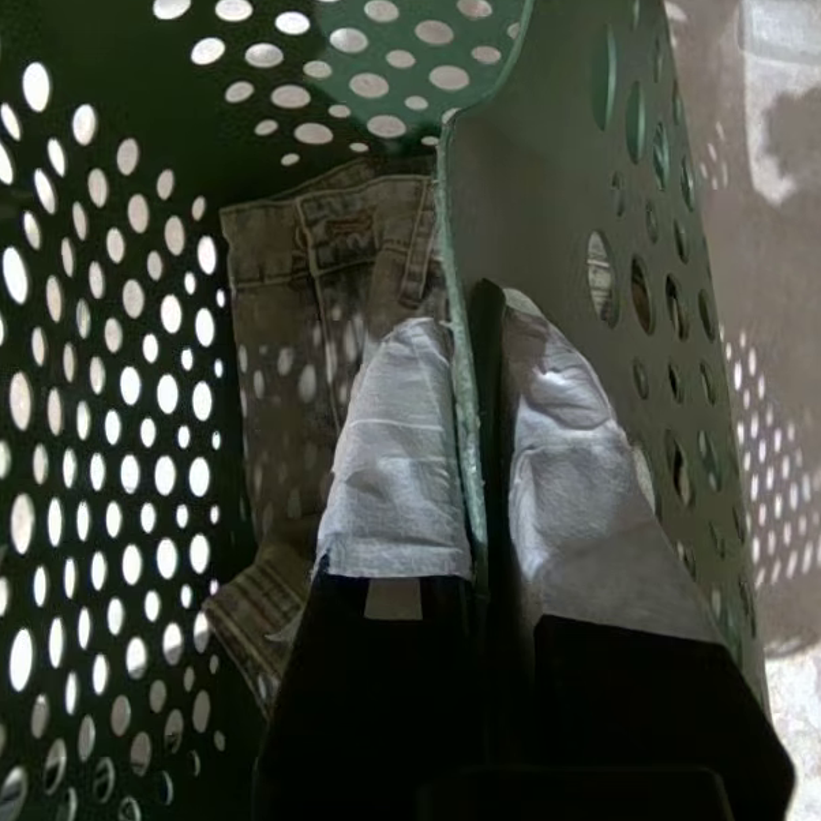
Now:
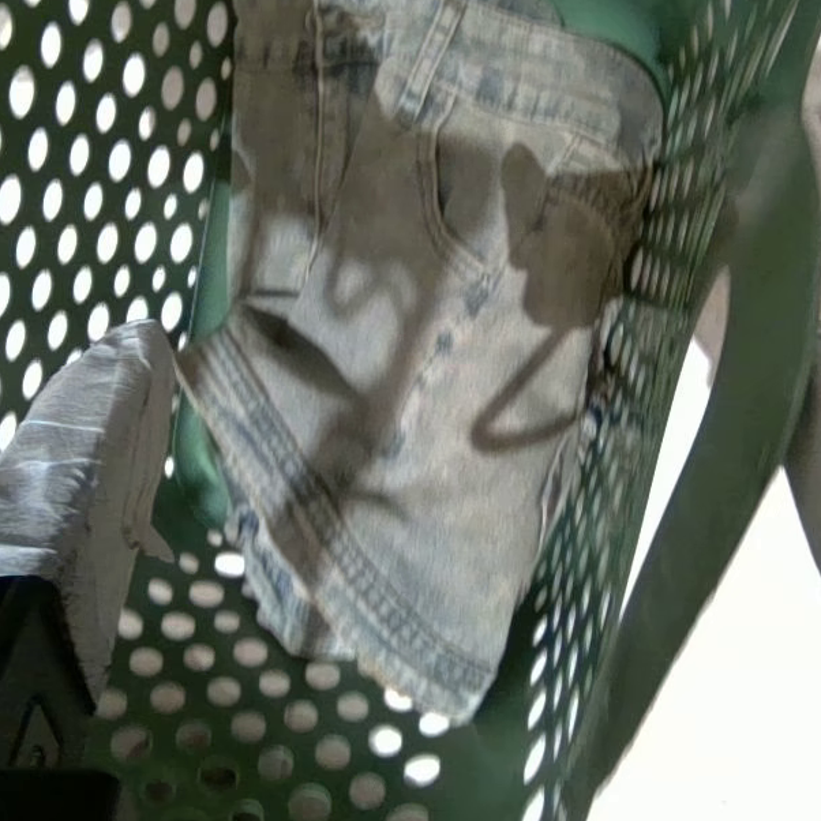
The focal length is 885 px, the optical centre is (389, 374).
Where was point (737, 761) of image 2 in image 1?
out of view
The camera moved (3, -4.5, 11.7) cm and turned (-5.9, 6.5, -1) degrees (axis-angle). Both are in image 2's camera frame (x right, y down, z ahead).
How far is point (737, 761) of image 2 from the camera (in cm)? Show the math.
Same point in image 1: out of view, so can't triangulate
Estimated depth ≈ 47.2 cm
